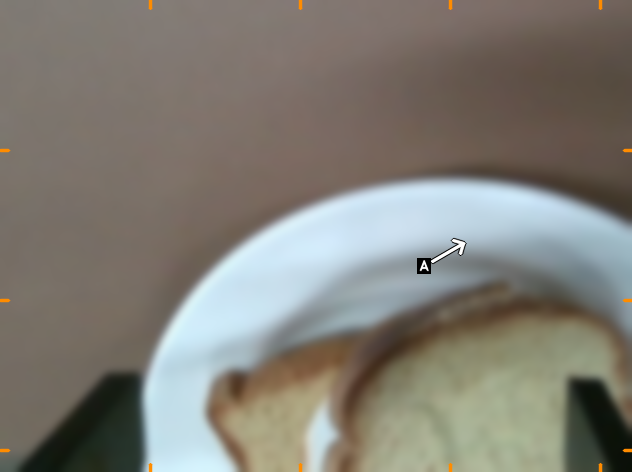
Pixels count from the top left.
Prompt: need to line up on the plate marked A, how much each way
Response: Right 1.2 inches; up 0.5 inches.

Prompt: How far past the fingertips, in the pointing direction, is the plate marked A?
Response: 3.2 inches.

